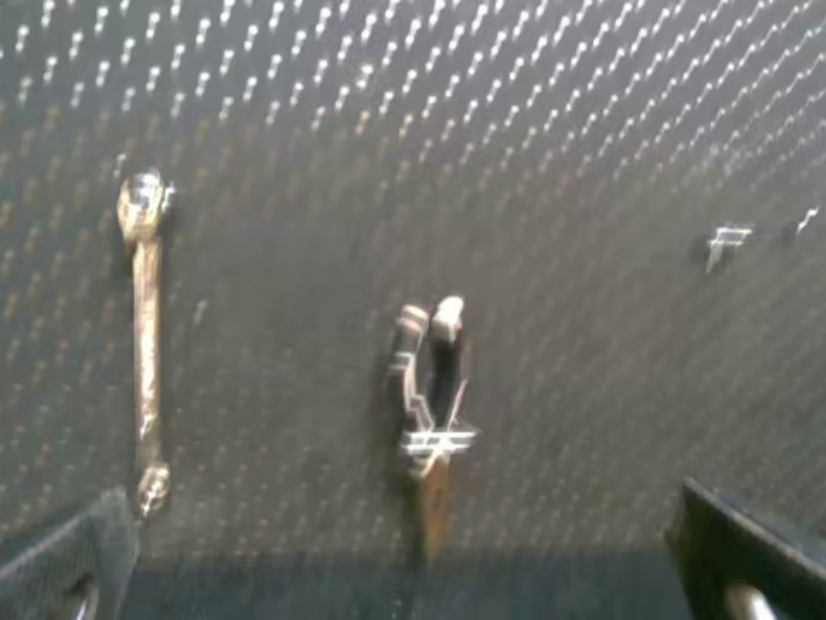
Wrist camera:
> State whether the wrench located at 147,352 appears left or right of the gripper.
The answer is left.
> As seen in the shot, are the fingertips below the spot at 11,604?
No.
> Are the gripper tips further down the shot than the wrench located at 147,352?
Yes.
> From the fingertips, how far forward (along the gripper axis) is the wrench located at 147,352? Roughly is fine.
8 in or so.
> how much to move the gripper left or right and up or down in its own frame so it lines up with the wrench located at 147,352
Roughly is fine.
Move 6 in left and 4 in down.
